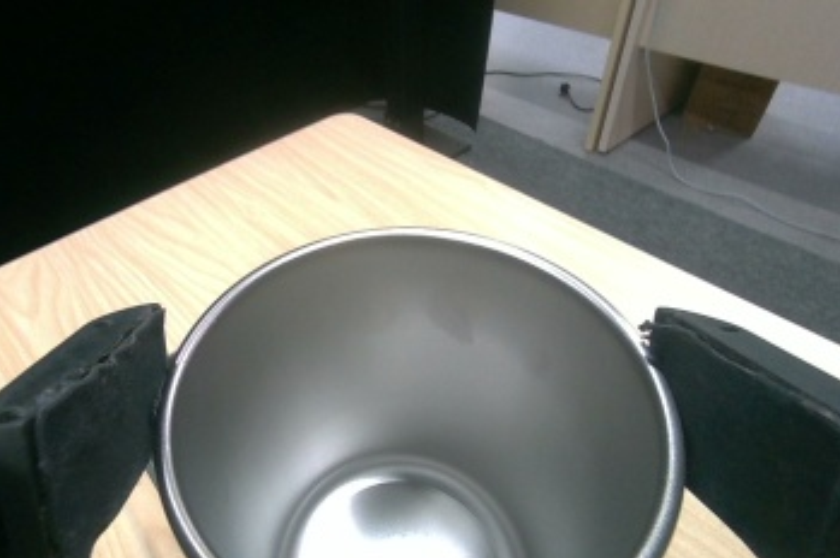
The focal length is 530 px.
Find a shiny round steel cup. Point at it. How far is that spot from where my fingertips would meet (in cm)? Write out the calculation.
Where the fingertips would meet: pixel (394, 319), depth ~ 11.2 cm
Shiny round steel cup: pixel (420, 426), depth ~ 12.8 cm
Ahead = object depth - fingertip depth = 12.8 - 11.2 = 1.6 cm
Right of the fingertips ~ 0.8 cm
Down from the fingertips ~ 2.7 cm
Straight-line distance = sqrt(ahead**2 + right**2 + down**2) = sqrt(1.6**2 + 0.8**2 + 2.7**2) = 3.2 cm
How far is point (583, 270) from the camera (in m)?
0.37
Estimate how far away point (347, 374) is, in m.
0.12
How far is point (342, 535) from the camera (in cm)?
11.3
